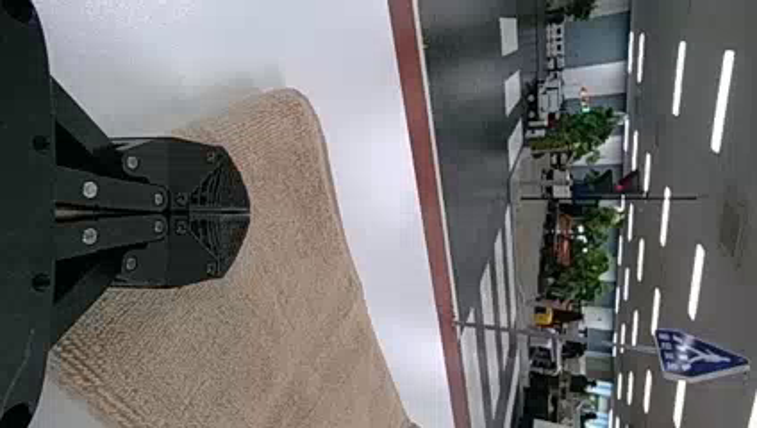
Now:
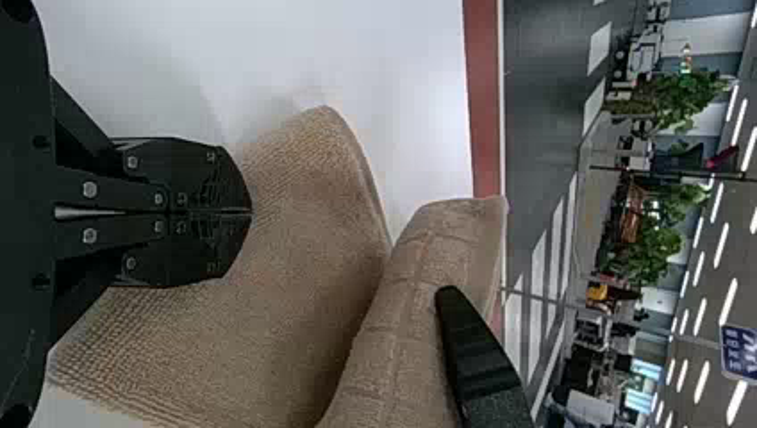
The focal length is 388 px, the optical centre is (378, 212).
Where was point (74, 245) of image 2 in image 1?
on the gripper
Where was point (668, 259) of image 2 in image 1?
[600, 277]
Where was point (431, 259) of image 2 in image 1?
moved
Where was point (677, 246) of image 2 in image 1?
[606, 265]
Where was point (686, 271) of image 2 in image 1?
[616, 287]
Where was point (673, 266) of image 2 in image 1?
[605, 284]
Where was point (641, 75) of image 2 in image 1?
[551, 115]
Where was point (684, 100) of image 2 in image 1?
[590, 134]
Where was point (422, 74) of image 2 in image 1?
[364, 93]
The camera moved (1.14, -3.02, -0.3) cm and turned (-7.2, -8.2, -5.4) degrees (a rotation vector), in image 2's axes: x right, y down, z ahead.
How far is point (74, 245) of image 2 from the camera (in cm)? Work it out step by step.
Same point in image 1: it moves with the camera, so can't triangulate
Estimated depth ≈ 11.5 cm
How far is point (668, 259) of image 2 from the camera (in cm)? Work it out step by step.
Same point in image 1: (600, 277)
Lens distortion: small
Corrected for the turn = (600, 277) rotated by (7.2, 8.2, 5.4) degrees = (670, 256)
Shift in y = 256 - 259 = -3 px, too small to triangulate
Estimated depth ≈ 821.8 cm
